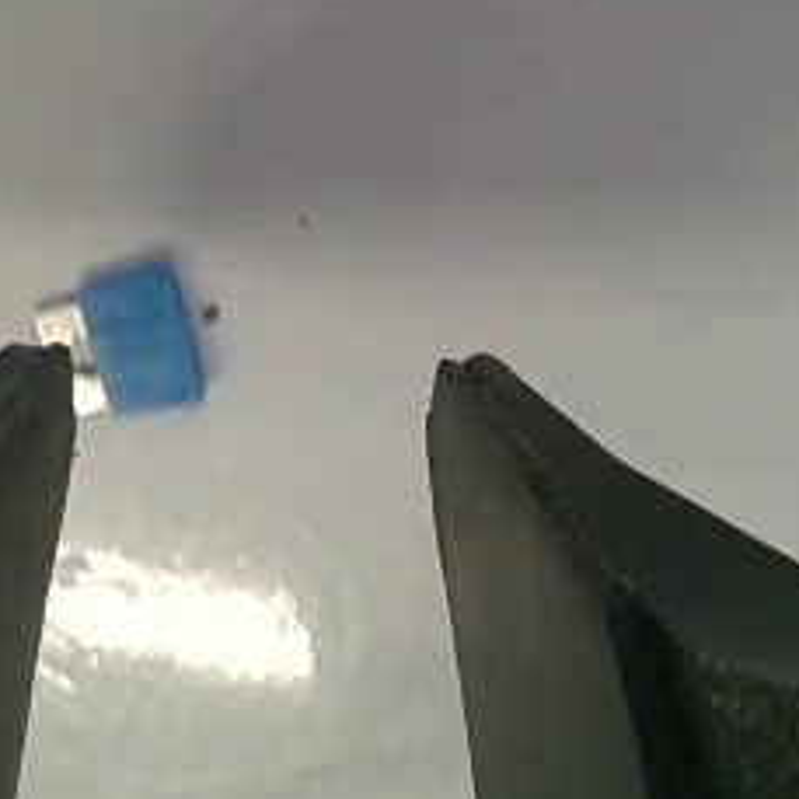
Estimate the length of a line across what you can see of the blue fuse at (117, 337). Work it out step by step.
Physical span: about 1.9 cm
Edges: (101, 270), (136, 409)
Apparent span = sqrt((136 - 101)^2 + (409 - 270)^2) = 143 px
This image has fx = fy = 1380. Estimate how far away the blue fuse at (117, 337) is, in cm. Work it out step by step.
Distance from the camera = focal length * physical span / apparent span = 1380 * 1.9 / 143 = 18.3 cm
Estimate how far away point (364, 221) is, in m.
0.175
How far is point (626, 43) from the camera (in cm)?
17.0
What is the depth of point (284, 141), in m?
0.171
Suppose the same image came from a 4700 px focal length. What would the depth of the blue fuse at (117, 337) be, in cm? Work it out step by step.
Distance from the camera = focal length * physical span / apparent span = 4700 * 1.9 / 143 = 62.4 cm
